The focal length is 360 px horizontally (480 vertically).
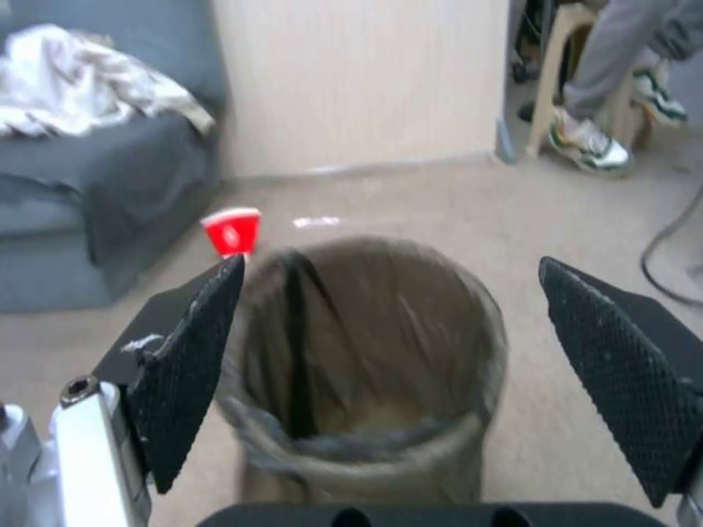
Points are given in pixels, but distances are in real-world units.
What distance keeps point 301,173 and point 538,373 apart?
111.8 centimetres

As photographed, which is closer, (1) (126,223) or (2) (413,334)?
(2) (413,334)

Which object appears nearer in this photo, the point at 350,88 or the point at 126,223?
the point at 126,223

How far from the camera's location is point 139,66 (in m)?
1.103

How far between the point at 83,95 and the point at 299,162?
2.385ft

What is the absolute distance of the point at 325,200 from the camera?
4.128ft

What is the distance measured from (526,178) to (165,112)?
3.991 ft

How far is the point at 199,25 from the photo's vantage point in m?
1.227

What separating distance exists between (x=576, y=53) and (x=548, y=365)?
1.054m

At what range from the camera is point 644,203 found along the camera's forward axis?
3.418 feet

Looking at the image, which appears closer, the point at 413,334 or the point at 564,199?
the point at 413,334

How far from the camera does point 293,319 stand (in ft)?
1.330

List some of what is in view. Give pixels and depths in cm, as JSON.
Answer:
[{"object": "trash can", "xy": [366, 365], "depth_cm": 47.0}]

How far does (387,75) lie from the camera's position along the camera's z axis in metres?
1.371

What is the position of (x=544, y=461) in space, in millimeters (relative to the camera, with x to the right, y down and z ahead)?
(264, 198, 481)

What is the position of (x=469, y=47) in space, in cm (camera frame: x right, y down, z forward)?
(45.2, -62.3, 134.0)

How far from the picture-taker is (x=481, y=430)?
26.2 centimetres

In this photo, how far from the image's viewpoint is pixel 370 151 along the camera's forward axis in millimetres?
1467
